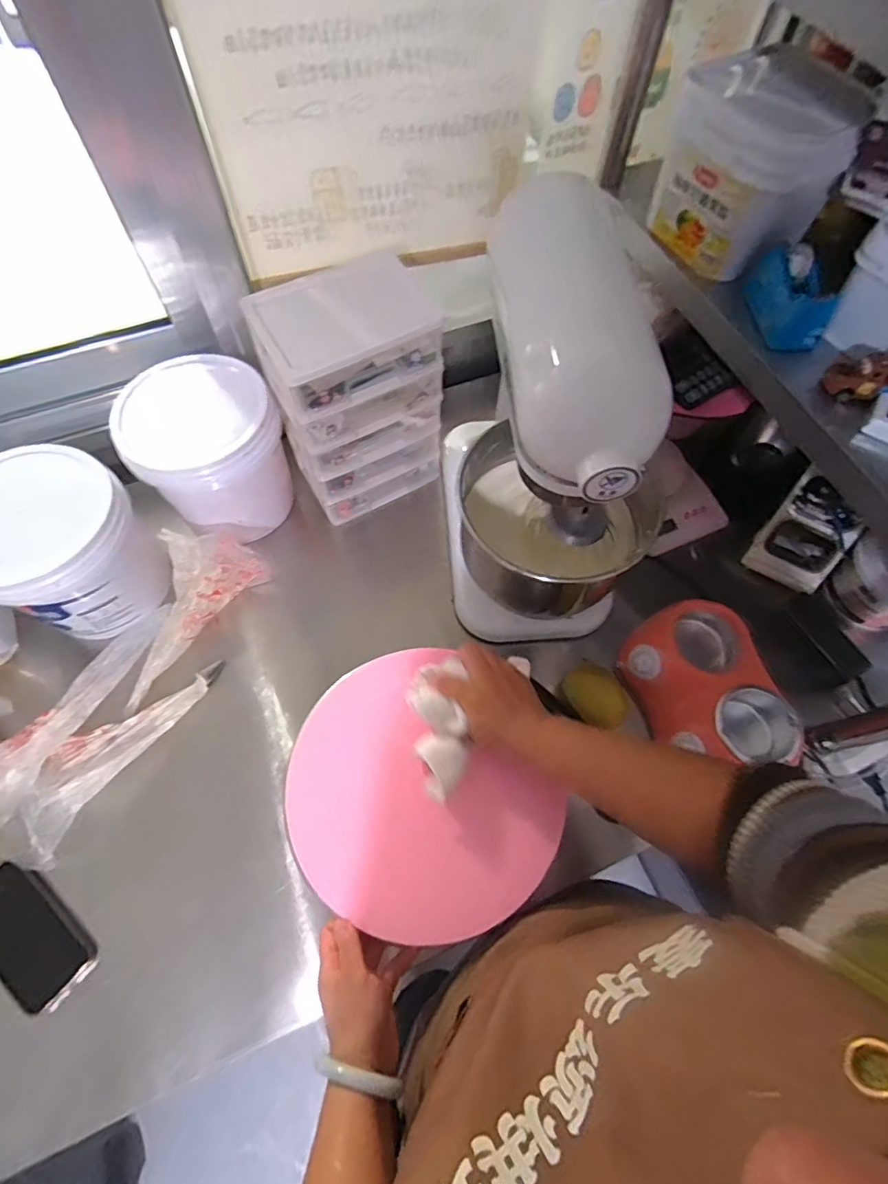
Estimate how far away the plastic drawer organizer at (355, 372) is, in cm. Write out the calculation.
Endpoints: (325, 269), (410, 493)
Physical size ≈ 33.1 cm
Size in the image = √((410 - 325)² + (493 - 269)²) = 240 px
Focal length ≈ 540 px
Depth = focal length × physical size / size in the image = 540 × 33.1 / 240 = 74.5 cm
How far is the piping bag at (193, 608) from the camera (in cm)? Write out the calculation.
Endpoints: (269, 570), (125, 715)
Physical size ≈ 27.8 cm
Size in the image = √((269 - 125)² + (715 - 570)²) = 204 px
Depth = focal length × physical size / size in the image = 540 × 27.8 / 204 = 73.6 cm
